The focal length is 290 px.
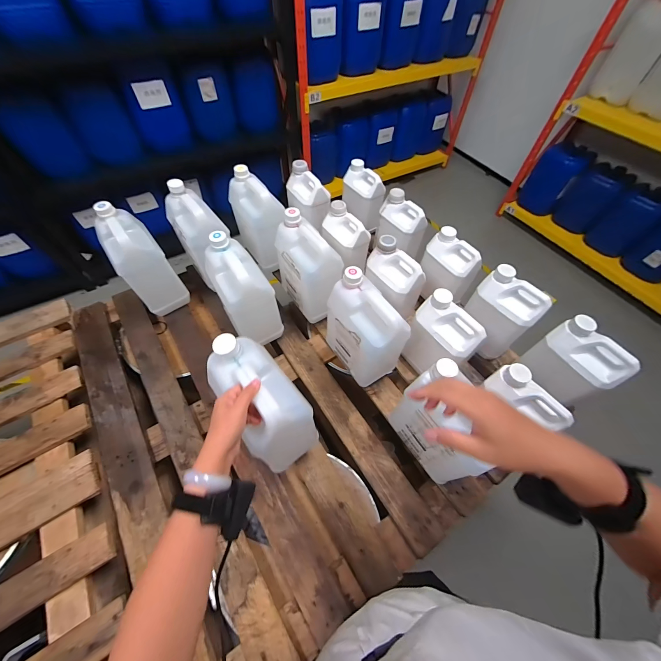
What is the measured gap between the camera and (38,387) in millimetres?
817

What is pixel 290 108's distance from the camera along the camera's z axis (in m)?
1.79

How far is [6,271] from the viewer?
1718 mm

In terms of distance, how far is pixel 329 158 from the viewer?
226.6cm

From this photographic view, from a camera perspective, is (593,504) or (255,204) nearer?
(593,504)

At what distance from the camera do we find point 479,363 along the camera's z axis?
97.5cm

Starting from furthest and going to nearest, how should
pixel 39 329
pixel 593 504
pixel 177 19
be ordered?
pixel 177 19
pixel 39 329
pixel 593 504

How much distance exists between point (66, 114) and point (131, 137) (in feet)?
0.85

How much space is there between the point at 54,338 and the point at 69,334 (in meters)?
0.04

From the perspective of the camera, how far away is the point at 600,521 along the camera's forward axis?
0.28 m

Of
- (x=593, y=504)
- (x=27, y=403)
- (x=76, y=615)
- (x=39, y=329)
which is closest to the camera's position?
(x=593, y=504)

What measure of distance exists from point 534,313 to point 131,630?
86.7cm

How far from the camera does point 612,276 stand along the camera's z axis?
1931 millimetres

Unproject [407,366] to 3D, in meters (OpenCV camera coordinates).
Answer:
(0.227, 0.105, 0.849)

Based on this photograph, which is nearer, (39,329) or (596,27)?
(39,329)

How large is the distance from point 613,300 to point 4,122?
3.71 metres

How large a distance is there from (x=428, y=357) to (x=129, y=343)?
0.90 m

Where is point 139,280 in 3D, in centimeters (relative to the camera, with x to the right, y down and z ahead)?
(-53.7, -14.1, 80.4)

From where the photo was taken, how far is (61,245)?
170.2 centimetres

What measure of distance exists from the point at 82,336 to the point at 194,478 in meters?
0.83

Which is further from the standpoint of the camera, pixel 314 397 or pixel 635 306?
pixel 635 306

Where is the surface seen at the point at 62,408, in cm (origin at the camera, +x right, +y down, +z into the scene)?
(-74.8, 21.7, 79.9)

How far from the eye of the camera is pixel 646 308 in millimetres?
1950
